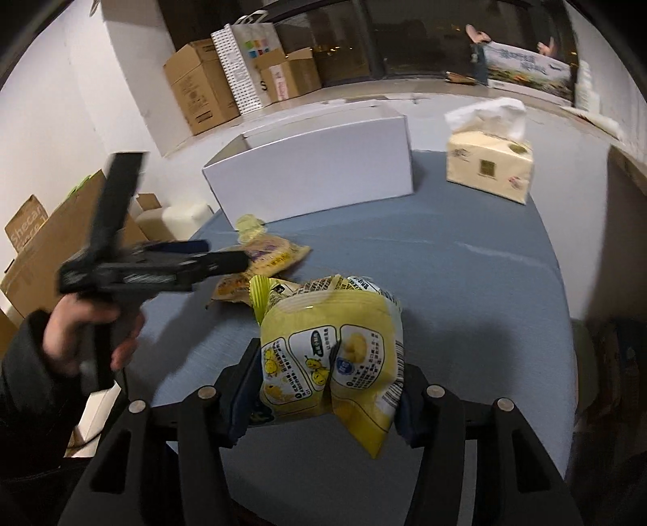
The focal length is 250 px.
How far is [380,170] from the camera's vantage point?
0.996ft

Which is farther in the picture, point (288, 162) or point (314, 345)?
point (288, 162)

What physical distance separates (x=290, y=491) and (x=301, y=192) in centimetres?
34.0

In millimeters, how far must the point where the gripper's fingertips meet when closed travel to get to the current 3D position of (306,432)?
84

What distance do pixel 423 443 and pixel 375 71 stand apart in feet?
3.58

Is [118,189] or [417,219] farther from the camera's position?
[417,219]

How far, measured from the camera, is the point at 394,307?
0.10 metres

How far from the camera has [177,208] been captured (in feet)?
2.98

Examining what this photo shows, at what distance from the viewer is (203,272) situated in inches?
6.10

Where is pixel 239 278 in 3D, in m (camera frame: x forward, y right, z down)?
(0.263, -0.086, -0.002)

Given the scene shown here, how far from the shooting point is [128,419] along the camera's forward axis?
0.05 meters

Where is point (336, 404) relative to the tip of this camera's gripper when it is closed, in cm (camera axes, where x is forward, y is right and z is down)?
(-4.0, 0.6, 1.2)

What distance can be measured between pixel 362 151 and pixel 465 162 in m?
0.15

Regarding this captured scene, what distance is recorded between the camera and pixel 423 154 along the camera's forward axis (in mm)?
419

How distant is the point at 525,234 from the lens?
8.82 inches

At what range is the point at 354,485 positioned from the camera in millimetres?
125

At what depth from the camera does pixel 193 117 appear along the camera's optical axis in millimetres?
763

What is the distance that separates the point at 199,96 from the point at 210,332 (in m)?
0.93

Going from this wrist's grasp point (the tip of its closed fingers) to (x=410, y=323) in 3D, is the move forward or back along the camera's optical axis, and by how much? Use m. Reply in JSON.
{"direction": "forward", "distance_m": 0.072}

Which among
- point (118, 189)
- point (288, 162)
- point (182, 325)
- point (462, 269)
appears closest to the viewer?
point (118, 189)

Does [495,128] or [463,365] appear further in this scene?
[495,128]

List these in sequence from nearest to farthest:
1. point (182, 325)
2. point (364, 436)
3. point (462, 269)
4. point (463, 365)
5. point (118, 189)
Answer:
point (364, 436) → point (118, 189) → point (463, 365) → point (462, 269) → point (182, 325)

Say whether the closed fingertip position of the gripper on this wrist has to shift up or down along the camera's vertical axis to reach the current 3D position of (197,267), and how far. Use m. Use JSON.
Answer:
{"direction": "up", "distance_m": 0.045}

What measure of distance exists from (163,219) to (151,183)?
0.702ft

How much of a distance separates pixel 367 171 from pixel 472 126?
0.590 ft

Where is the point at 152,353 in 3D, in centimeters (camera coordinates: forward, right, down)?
(25.2, -20.9, 9.2)

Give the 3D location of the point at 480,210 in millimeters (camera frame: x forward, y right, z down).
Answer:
(272, 215, -93)
